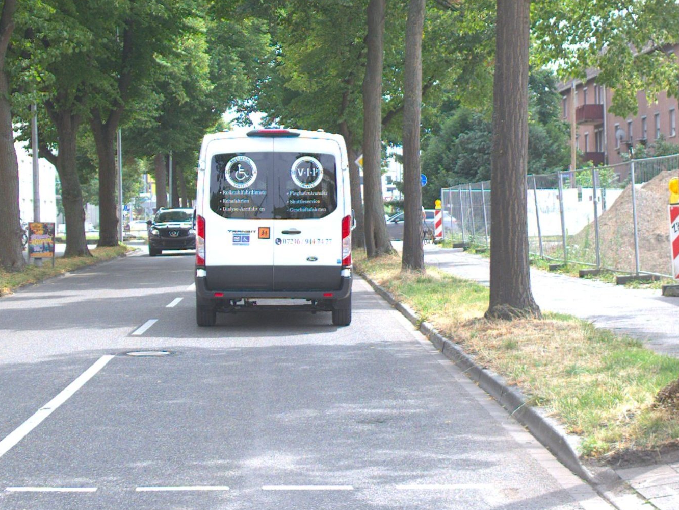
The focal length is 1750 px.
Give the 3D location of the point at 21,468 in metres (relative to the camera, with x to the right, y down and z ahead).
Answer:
(-1.94, 1.29, 10.64)

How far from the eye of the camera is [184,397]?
1435 cm

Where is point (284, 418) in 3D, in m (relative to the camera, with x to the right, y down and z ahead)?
(-0.40, 1.20, 12.90)

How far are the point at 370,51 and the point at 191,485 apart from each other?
44.7 metres

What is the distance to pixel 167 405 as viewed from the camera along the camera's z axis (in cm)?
1389

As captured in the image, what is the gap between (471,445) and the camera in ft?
37.5

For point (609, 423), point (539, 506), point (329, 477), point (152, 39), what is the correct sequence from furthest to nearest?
1. point (152, 39)
2. point (609, 423)
3. point (329, 477)
4. point (539, 506)

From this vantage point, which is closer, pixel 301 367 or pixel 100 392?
pixel 100 392

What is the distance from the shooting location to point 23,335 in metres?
22.3

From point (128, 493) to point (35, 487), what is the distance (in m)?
0.58

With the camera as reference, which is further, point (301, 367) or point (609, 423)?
point (301, 367)

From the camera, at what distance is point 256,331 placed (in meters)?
22.1

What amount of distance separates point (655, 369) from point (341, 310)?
8517mm

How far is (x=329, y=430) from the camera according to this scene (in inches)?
488

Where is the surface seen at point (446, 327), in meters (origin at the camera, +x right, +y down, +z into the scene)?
(1.26, 0.84, 20.53)

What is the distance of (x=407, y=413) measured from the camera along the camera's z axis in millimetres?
13372

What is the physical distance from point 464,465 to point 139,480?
6.44 ft

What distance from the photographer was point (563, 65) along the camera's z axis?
2135 centimetres

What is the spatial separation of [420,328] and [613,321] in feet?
10.7

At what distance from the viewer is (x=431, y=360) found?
17738 mm

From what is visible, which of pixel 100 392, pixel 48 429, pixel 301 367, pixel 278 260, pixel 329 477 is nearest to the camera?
pixel 329 477

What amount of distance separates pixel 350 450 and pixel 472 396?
3200 millimetres

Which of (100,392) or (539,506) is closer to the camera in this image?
(539,506)
